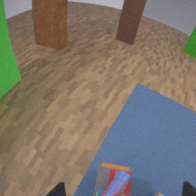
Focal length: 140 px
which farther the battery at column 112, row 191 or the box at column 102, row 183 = The box
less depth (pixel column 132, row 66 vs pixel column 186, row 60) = Pixel column 132, row 66
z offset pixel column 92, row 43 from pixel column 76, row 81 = 0.59m
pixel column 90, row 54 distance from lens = 1.75m
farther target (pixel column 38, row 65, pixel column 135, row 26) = Pixel column 135, row 26
